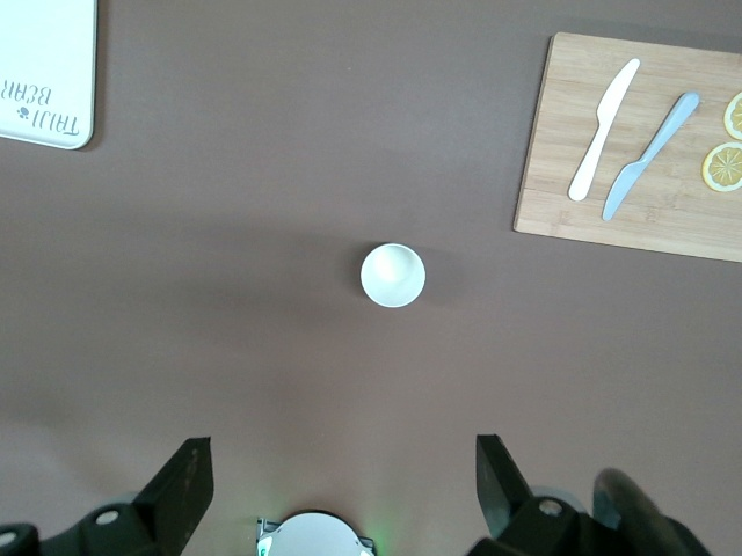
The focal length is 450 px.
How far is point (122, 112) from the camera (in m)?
0.579
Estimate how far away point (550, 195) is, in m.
0.566
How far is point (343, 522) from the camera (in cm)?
70.3
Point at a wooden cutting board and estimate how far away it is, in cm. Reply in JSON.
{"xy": [633, 139], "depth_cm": 54.8}
